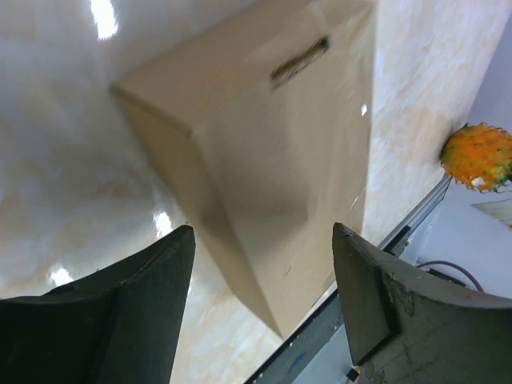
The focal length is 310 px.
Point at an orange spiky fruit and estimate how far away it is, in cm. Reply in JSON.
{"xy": [477, 154], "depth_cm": 47.9}
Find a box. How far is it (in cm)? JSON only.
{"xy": [250, 116], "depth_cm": 9.3}
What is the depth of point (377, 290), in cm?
8.9
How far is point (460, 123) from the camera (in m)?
0.536
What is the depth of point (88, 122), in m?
0.112
